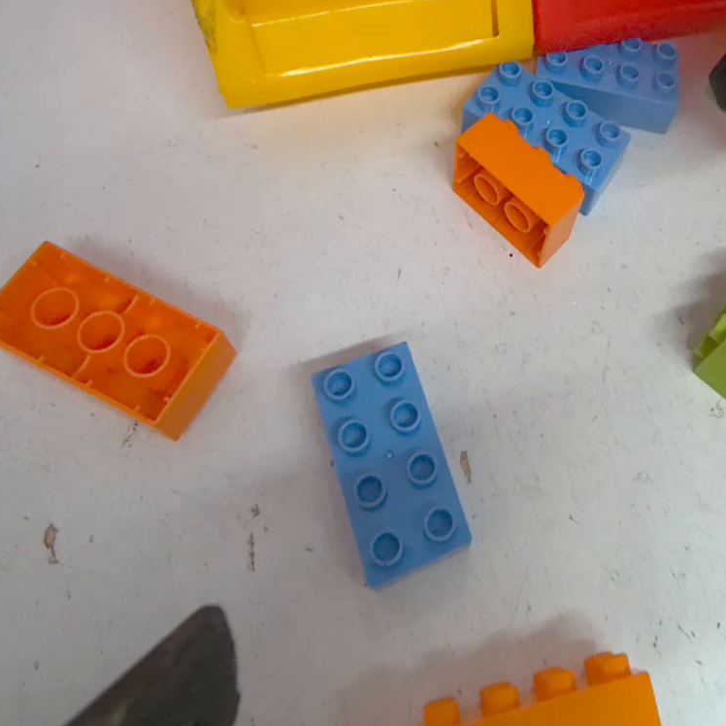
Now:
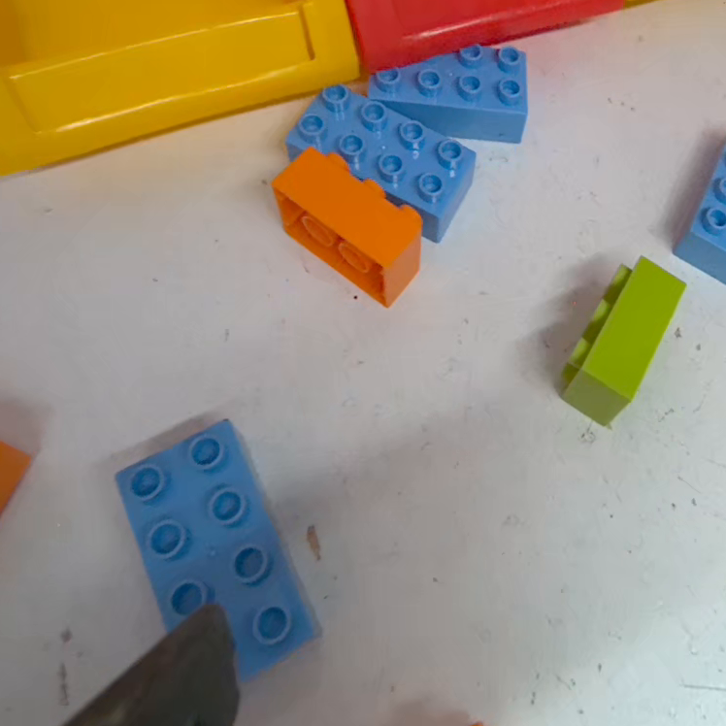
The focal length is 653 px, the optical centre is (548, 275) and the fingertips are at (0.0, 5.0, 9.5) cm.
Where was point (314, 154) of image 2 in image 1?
[493, 120]
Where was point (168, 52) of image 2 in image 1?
[378, 17]
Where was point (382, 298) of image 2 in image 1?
[536, 259]
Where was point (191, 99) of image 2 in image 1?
[391, 60]
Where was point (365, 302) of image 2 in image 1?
[519, 260]
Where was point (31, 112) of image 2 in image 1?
[264, 56]
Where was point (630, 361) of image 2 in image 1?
out of view
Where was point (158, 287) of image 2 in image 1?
[344, 224]
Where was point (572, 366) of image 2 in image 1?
[713, 339]
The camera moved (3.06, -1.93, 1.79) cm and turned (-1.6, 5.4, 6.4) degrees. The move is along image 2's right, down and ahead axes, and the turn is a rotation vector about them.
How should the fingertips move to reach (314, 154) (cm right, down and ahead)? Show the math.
Match in image 1: (493, 120)
Lens distortion: small
Without the rotation = (493, 120) rotated by (1.6, -5.4, -6.4) degrees = (411, 109)
Disparity in x = 411 - 314 = 97 px
Pixels from centre = 411 - 548 = -137 px
Depth = (focal length * move right - pixels from centre * move ahead) / disparity = (653 * 3.06 - (-137) * 1.79) / 97 = (1998.18 - (-245.23)) / 97 = 2243.41 / 97 = 23.1 cm
Right of the camera ~ -8.3 cm
Down from the camera ~ -4.0 cm
From the fingertips = (right, down, depth) - fingertips = (-8.3, -4.0, 23.1) - (0.0, 5.0, 9.5) = (-8.3, -9.0, 13.6) cm
Would the fingertips close on that exact spot? no
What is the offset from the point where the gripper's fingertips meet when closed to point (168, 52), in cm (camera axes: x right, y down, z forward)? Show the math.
Match in image 1: (378, 17)
Lens distortion: small
Without the rotation = (378, 17) rotated by (1.6, -5.4, -6.4) degrees = (278, 12)
Disparity in x = 278 - 168 = 110 px
Pixels from centre = 278 - 548 = -270 px
Depth = (focal length * move right - pixels from centre * move ahead) / disparity = (653 * 3.06 - (-270) * 1.79) / 110 = (1998.18 - (-483.3)) / 110 = 2481.48 / 110 = 22.6 cm
Right of the camera ~ -13.2 cm
Down from the camera ~ -7.2 cm
From the fingertips = (right, down, depth) - fingertips = (-13.2, -7.2, 22.6) - (0.0, 5.0, 9.5) = (-13.2, -12.2, 13.1) cm
Would the fingertips close on that exact spot? no
